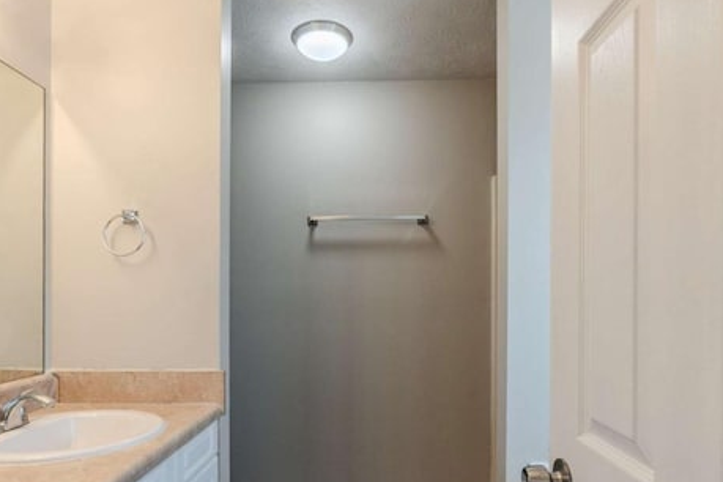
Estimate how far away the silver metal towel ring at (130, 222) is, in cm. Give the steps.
Opposite edges: (114, 215), (133, 255)
Actual span ~ 16.9 cm
Apparent span = sqrt((133 - 114)**2 + (255 - 215)**2) = 44 px
Focal length ~ 470 px
Distance from the camera = focal length * actual span / apparent span = 470 * 16.9 / 44 = 180.5 cm
